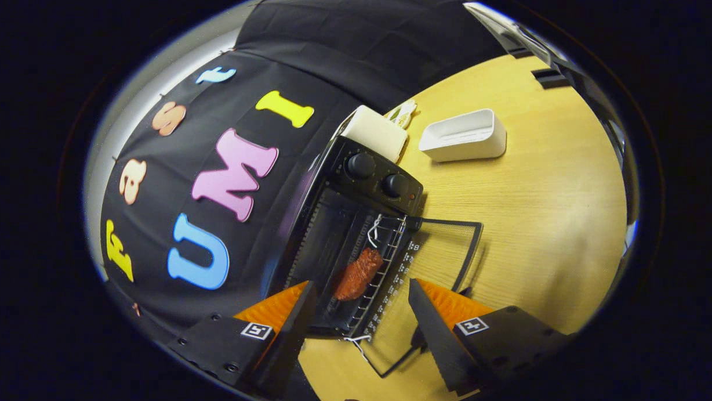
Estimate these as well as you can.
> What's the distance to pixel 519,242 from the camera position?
Pixel 519,242 sits about 147 millimeters away.
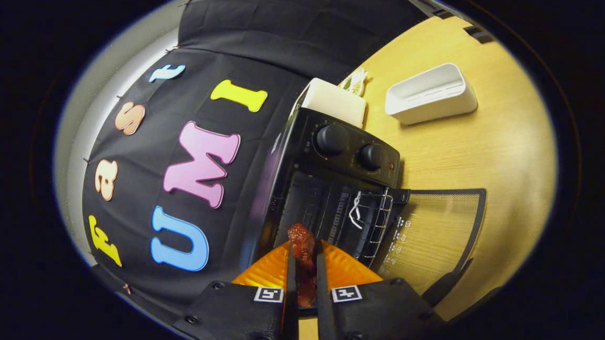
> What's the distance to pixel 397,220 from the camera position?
Pixel 397,220 sits about 222 millimeters away.
